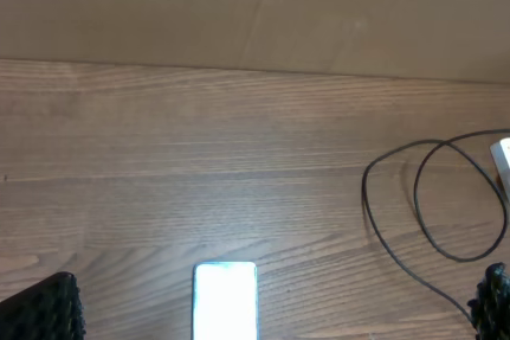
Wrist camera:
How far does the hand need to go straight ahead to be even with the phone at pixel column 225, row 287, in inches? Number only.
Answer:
11
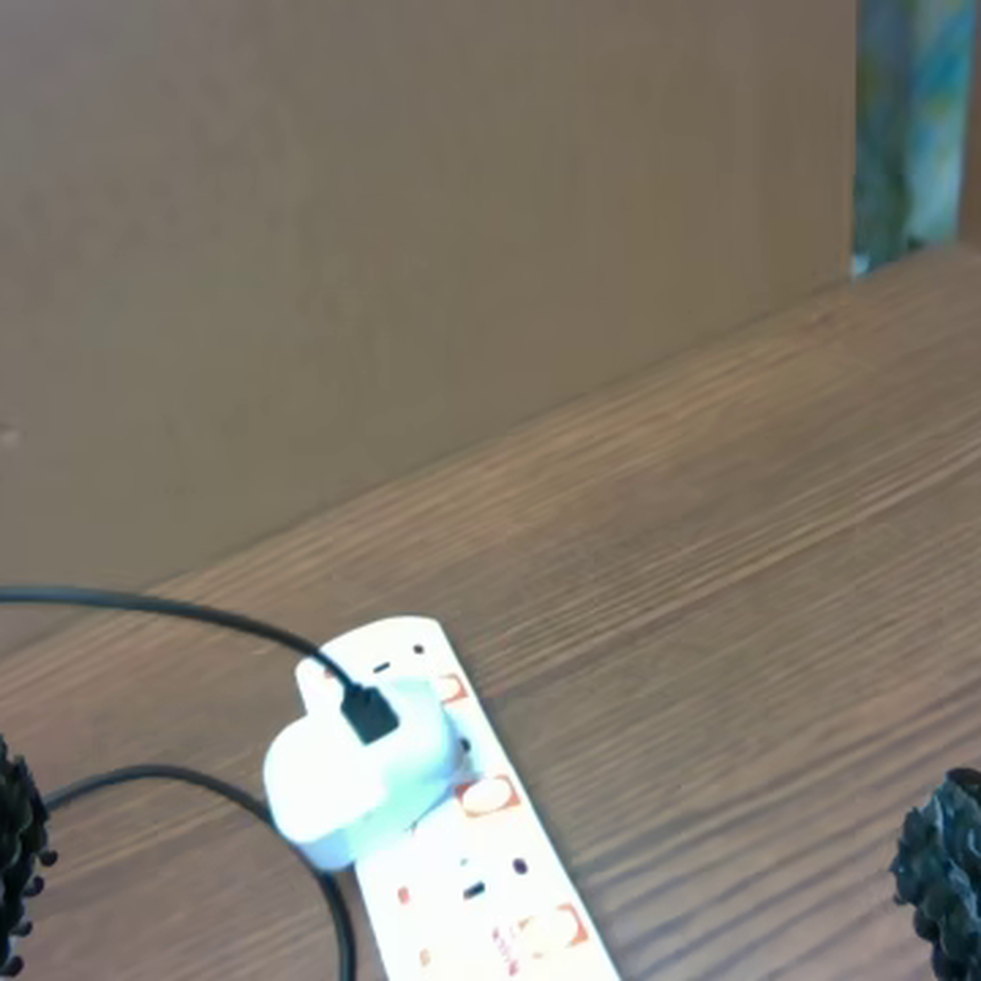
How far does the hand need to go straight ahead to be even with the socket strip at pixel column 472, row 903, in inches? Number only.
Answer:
5
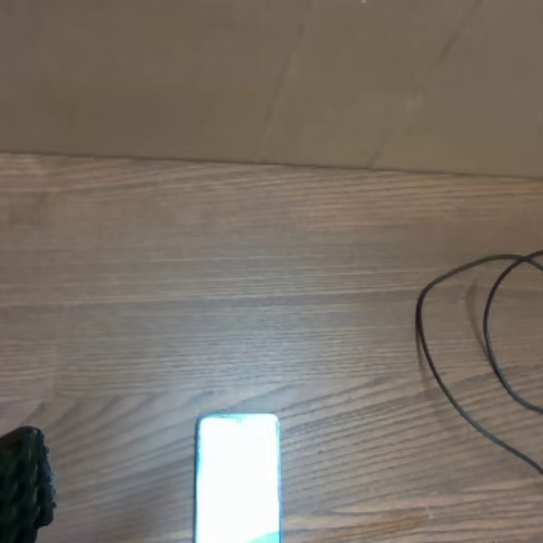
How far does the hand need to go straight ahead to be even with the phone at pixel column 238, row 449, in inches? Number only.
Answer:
11
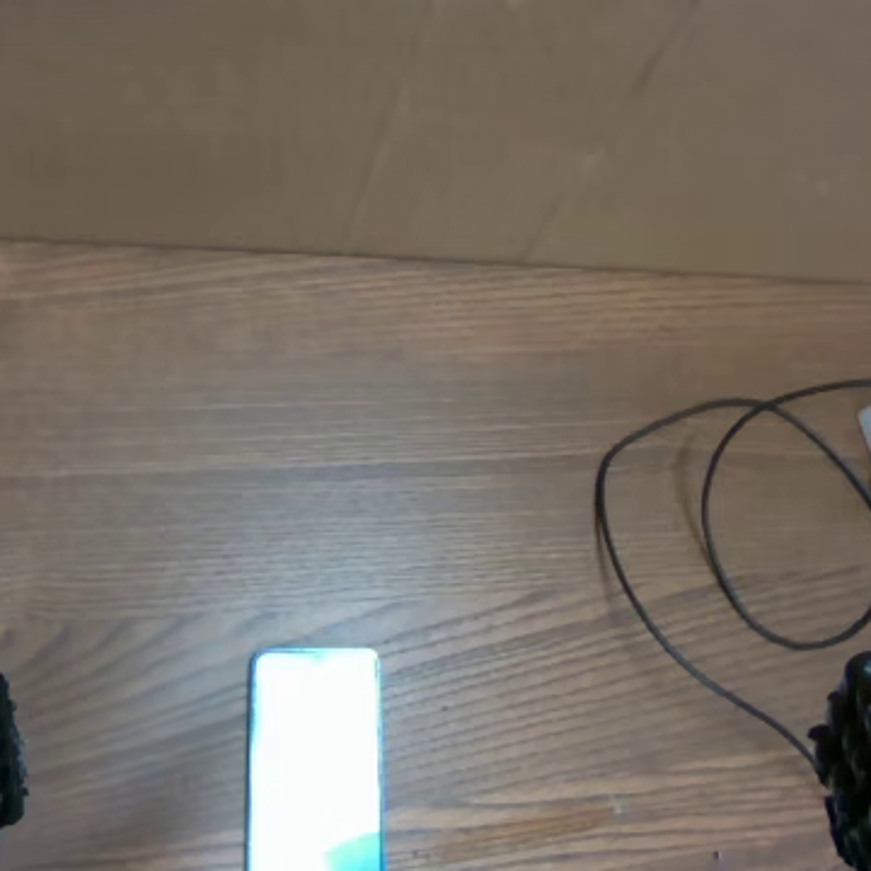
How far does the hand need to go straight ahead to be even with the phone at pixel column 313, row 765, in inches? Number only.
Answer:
10
